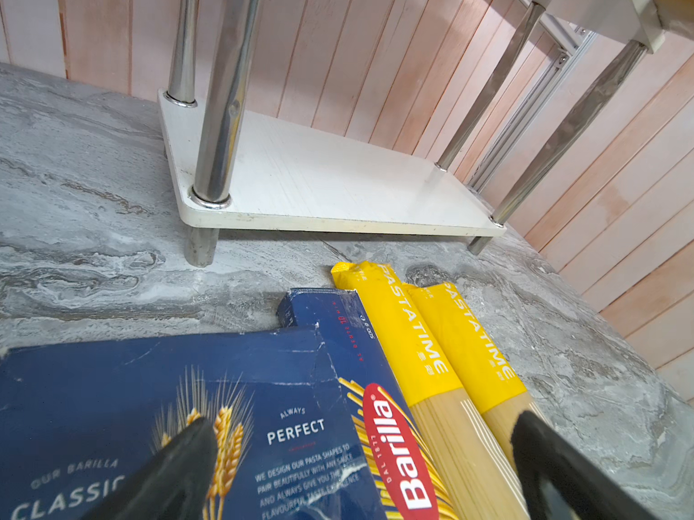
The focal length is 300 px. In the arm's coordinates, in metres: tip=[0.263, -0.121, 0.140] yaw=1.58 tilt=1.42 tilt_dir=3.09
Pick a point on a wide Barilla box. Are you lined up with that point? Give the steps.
Wide Barilla box: pixel (125, 400)
Spot straight below the gripper: (303, 501)
Offset right in the picture: about -0.079 m
Offset up in the picture: about 0.023 m
Picture right, in the arm's axes = (cos(yaw), sin(yaw)) = (cos(1.58), sin(1.58)) = (-0.009, 1.000)
Picture up, in the arm's axes = (-sin(yaw), cos(yaw)) = (-1.000, -0.009)
Move = offset right * picture right + offset up * picture up = -0.079 * (-0.009, 1.000) + 0.023 * (-1.000, -0.009) = (-0.022, -0.079) m
Target = tip + move = (0.263, -0.121) + (-0.022, -0.079) = (0.241, -0.200) m
Length of the move = sqrt((-0.022)^2 + (-0.079)^2) = 0.082 m
Lined up (within 0.02 m)? 0.082 >= 0.02, so no
